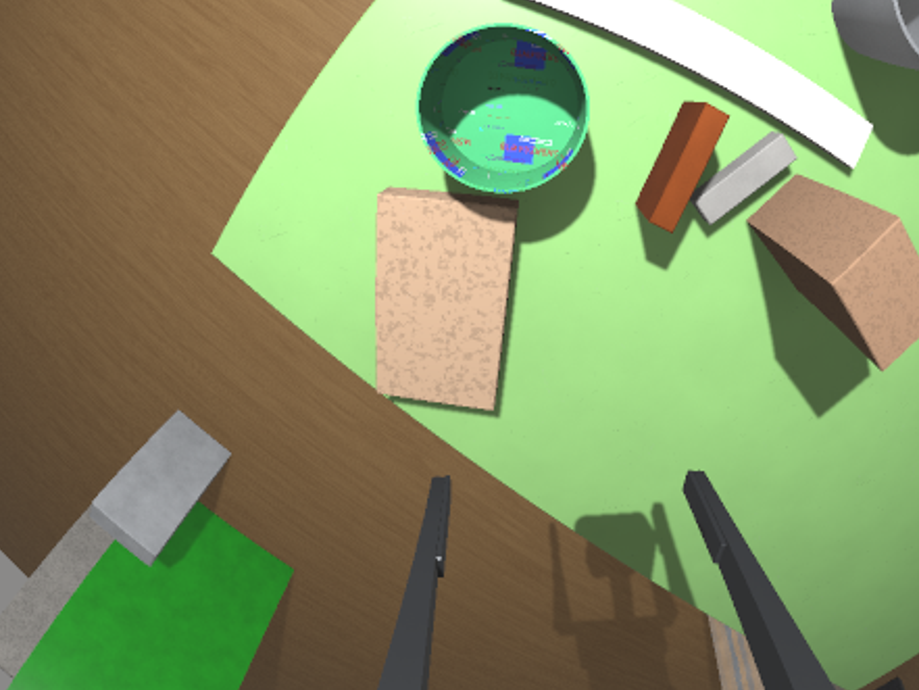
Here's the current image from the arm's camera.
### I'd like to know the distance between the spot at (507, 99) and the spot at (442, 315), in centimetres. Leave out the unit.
12.5

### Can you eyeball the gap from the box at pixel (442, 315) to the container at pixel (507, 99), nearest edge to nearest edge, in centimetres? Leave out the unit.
1.3

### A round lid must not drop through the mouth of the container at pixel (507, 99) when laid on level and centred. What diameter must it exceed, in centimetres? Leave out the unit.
7.4

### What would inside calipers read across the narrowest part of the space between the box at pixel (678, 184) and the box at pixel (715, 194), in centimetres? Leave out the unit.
1.2

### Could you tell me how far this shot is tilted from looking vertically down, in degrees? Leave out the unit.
29

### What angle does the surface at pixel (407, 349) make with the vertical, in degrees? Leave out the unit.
90

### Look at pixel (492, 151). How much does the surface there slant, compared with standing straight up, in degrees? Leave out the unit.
90

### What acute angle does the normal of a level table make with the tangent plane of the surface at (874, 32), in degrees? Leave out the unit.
6

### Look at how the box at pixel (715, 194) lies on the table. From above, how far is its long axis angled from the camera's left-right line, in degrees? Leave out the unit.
43

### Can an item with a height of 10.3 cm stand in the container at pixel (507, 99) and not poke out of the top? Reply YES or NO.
NO.

